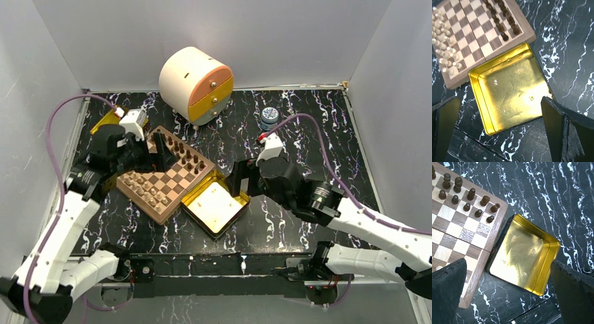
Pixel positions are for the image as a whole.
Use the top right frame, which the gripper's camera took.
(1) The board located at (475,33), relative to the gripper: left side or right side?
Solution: Left
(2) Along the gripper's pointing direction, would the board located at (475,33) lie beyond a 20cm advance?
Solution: Yes
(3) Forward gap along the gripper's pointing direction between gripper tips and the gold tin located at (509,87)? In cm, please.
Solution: About 15.1cm
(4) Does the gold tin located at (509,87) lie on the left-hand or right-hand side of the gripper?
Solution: Right
